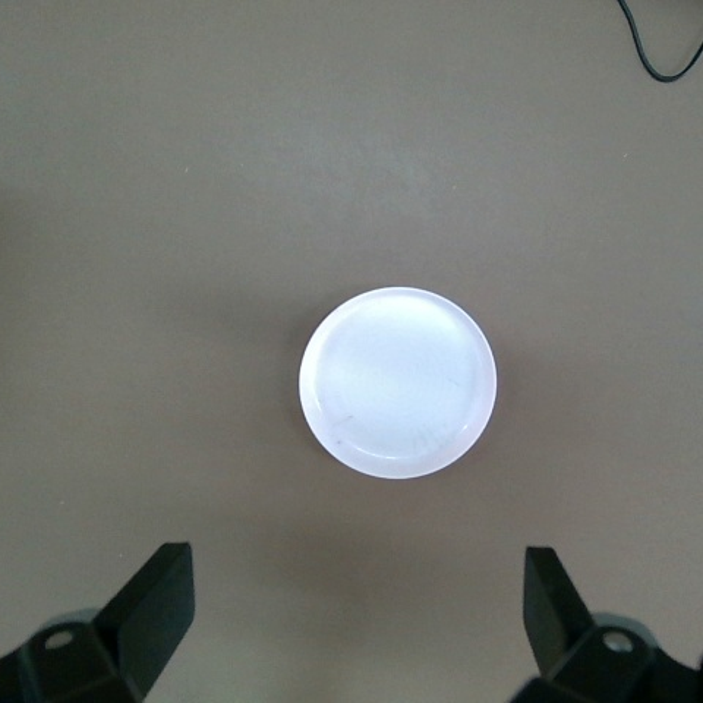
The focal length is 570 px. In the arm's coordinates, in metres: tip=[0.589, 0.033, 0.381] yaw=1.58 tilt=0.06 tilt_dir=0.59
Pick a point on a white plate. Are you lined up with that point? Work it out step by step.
White plate: at (399, 382)
Spot straight below the gripper: (372, 349)
Gap right in the picture ≈ 0.024 m
Gap up in the picture ≈ -0.033 m
Picture right, in the arm's axes = (cos(yaw), sin(yaw)) = (cos(1.58), sin(1.58)) = (-0.009, 1.000)
Picture up, in the arm's axes = (-sin(yaw), cos(yaw)) = (-1.000, -0.009)
Move = gap right × picture right + gap up × picture up = 0.024 × (-0.009, 1.000) + (-0.033) × (-1.000, -0.009) = (0.033, 0.024) m
New position = tip + move = (0.589, 0.033) + (0.033, 0.024) = (0.622, 0.057) m
Distance to move = √(0.033² + 0.024²) = 0.041 m
Lined up (within 0.02 m)? 0.041 ≥ 0.02, so no
